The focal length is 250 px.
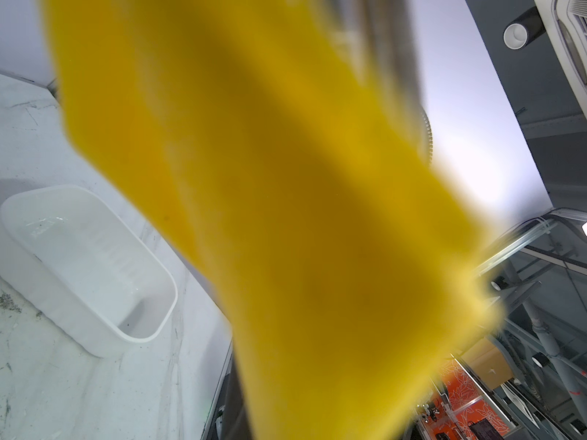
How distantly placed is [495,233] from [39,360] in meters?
0.990

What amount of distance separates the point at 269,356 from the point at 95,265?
48.0 cm

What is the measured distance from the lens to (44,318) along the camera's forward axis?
314 mm

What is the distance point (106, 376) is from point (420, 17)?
2.984ft

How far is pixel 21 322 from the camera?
0.293 m

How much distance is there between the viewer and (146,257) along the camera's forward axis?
451mm

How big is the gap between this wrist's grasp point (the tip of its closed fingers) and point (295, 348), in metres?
0.030

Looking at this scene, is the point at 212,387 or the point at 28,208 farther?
the point at 212,387

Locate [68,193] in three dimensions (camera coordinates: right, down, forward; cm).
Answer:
(-34.6, -3.8, 37.8)

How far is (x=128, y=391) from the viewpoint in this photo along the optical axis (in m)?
0.355

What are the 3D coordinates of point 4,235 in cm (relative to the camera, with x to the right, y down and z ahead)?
(-32.3, 1.6, 27.6)

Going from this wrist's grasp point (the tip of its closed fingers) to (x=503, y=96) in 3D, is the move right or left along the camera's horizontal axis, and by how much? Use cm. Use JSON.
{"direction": "right", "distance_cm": 54.7}

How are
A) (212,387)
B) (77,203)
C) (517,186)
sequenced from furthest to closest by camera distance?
1. (517,186)
2. (212,387)
3. (77,203)

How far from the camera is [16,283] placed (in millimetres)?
298

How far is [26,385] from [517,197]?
104.3cm

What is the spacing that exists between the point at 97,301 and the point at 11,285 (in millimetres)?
104

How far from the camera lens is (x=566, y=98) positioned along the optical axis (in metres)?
1.871

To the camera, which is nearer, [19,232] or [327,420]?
[327,420]

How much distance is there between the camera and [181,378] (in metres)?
0.444

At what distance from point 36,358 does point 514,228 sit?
1.042 m

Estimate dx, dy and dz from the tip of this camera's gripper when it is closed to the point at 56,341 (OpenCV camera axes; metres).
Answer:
(-0.298, 0.094, 0.217)

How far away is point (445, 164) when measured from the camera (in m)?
0.679

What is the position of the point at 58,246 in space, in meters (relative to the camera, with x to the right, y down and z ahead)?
(-0.362, 0.039, 0.380)

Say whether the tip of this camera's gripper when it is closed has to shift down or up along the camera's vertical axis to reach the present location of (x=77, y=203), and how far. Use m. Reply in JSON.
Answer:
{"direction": "up", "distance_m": 0.075}

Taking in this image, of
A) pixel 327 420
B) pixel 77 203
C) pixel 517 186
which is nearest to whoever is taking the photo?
pixel 327 420

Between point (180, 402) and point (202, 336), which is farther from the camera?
point (202, 336)

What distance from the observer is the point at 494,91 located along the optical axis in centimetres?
64.0
